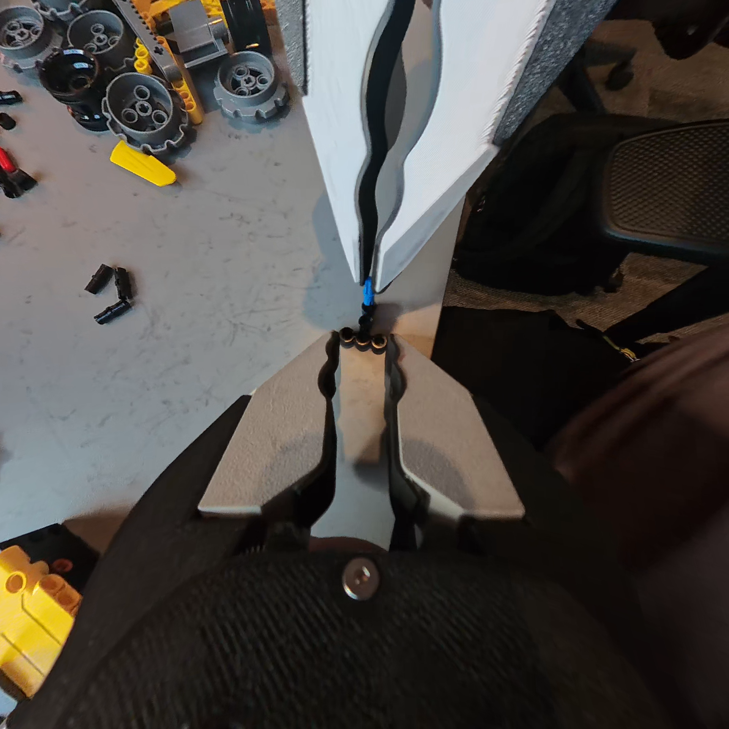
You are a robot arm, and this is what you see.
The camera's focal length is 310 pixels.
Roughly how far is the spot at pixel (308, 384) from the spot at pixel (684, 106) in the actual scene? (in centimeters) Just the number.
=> 158
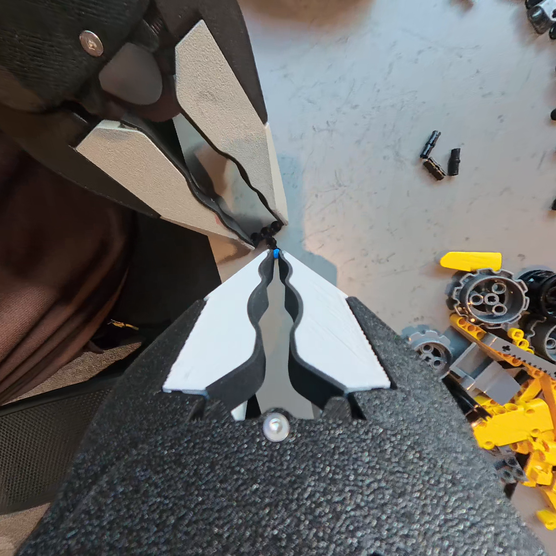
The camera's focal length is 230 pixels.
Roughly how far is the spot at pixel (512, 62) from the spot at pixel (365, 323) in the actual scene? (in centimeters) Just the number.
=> 20
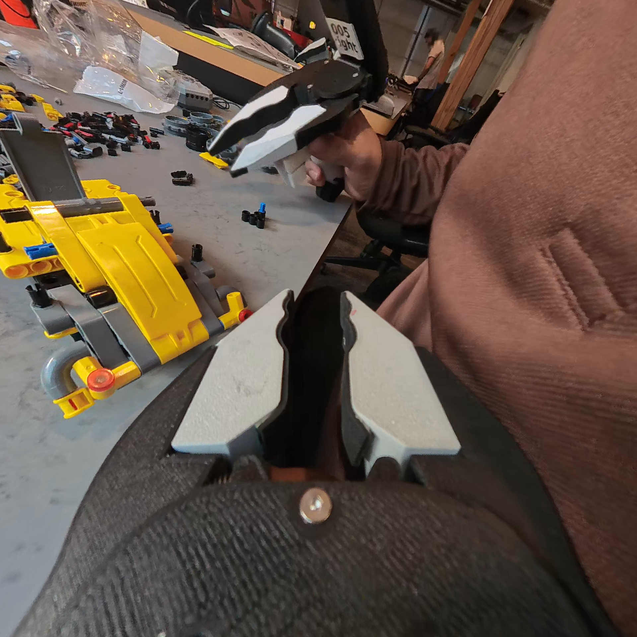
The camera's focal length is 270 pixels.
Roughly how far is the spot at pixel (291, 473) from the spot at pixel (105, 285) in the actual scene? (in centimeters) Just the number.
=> 11
